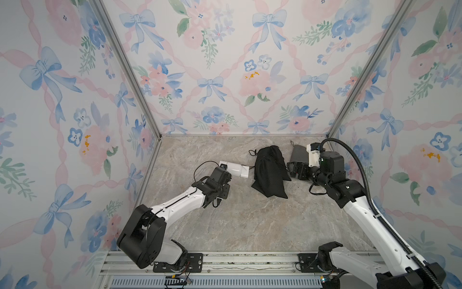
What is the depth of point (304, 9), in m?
0.734
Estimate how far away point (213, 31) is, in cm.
79.6
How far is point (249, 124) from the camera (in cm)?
119.9
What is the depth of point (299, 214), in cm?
89.4
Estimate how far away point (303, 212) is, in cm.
90.3
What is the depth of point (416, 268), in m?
0.384
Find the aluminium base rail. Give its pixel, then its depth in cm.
(199, 270), 74.2 cm
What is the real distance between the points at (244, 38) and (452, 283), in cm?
116.0
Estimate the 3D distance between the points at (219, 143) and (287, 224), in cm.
62.8
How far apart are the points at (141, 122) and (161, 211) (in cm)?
76.9
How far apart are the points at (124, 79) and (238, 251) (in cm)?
98.7
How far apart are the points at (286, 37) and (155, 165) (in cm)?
96.9
